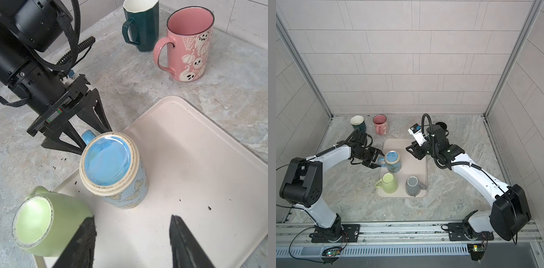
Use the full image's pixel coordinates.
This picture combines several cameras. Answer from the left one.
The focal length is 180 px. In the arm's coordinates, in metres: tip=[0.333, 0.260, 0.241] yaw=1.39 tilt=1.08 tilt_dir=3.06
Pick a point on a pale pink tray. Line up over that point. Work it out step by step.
Pale pink tray: pixel (216, 174)
Spot straight below the gripper: (155, 246)
Offset right in the picture ≈ 0.114 m
Offset up in the picture ≈ 0.095 m
Picture right, in the arm's axes = (cos(yaw), sin(yaw)) = (cos(1.39), sin(1.39)) = (0.180, 0.984)
Picture up, in the arm's axes = (-sin(yaw), cos(yaw)) = (-0.984, 0.180)
Move = offset right * picture right + offset up * picture up = 0.114 * (0.180, 0.984) + 0.095 * (-0.984, 0.180) = (-0.073, 0.129) m
Goal = tip + move = (0.333, 0.260) + (-0.073, 0.129) = (0.260, 0.389) m
Distance to move = sqrt((-0.073)^2 + 0.129^2) = 0.148 m
Already lined up (within 0.02 m)? 0.148 >= 0.02, so no
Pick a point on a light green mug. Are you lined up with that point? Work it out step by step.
Light green mug: pixel (46, 221)
Spot straight below the gripper: (155, 246)
Offset right in the picture ≈ -0.127 m
Offset up in the picture ≈ 0.023 m
Picture right, in the arm's axes = (cos(yaw), sin(yaw)) = (cos(1.39), sin(1.39)) = (0.180, 0.984)
Picture up, in the arm's axes = (-sin(yaw), cos(yaw)) = (-0.984, 0.180)
Move = offset right * picture right + offset up * picture up = -0.127 * (0.180, 0.984) + 0.023 * (-0.984, 0.180) = (-0.045, -0.121) m
Goal = tip + move = (0.333, 0.260) + (-0.045, -0.121) = (0.288, 0.139) m
Distance to move = sqrt((-0.045)^2 + (-0.121)^2) = 0.129 m
Lined up (within 0.02 m)? 0.129 >= 0.02, so no
